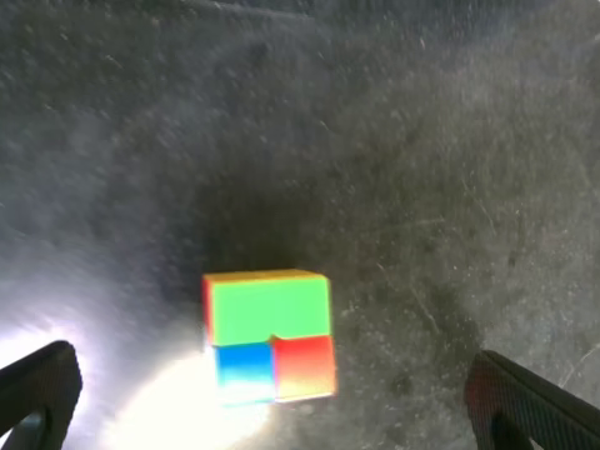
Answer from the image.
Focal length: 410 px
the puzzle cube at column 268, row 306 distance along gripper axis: 6.0 centimeters.
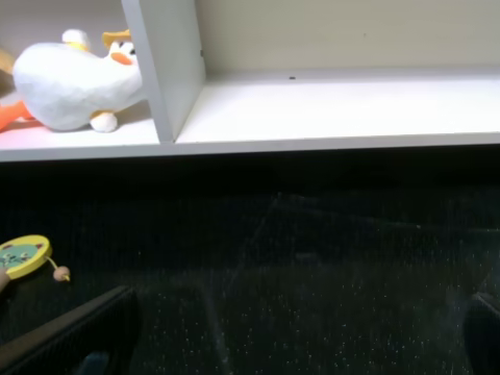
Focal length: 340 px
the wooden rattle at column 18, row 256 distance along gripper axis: 15.3 centimeters.
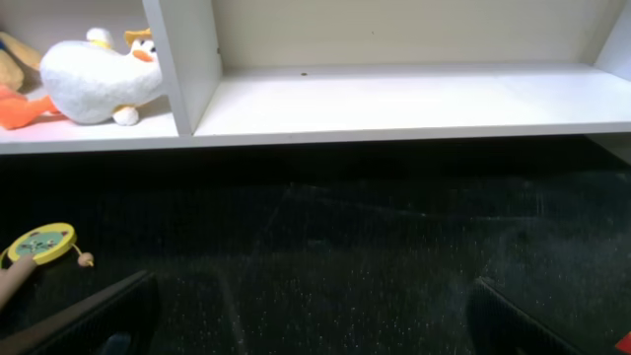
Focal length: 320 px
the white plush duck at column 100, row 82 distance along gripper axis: 21.6 centimeters.
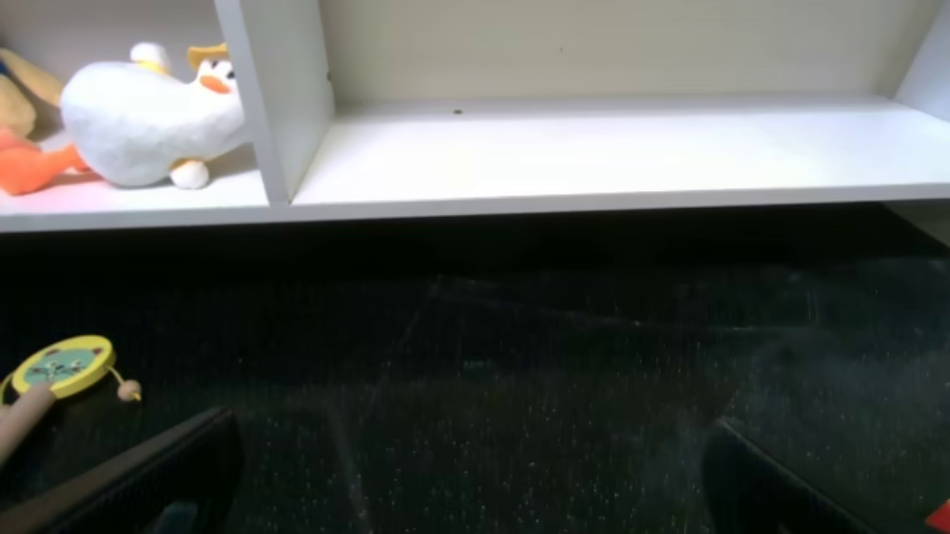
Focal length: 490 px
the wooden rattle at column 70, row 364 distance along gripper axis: 15.4 centimeters.
